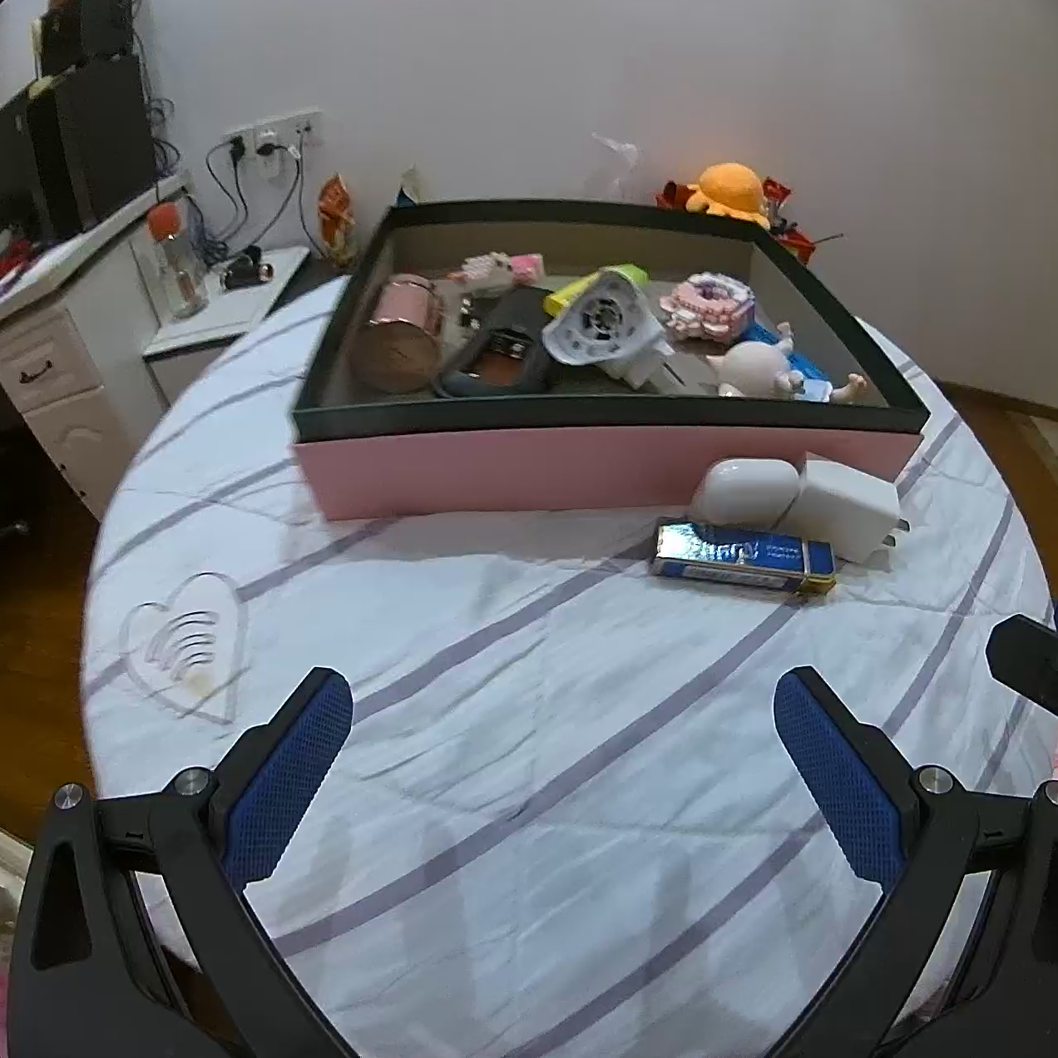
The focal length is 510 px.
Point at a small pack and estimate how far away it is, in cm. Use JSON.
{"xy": [742, 556], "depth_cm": 19.5}
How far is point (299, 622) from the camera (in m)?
0.175
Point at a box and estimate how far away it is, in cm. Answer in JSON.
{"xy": [605, 472], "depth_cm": 20.3}
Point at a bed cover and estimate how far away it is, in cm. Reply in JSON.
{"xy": [538, 693], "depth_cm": 16.9}
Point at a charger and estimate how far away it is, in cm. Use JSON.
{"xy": [850, 506], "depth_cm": 19.0}
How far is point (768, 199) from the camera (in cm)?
98.8
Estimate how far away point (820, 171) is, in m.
0.956
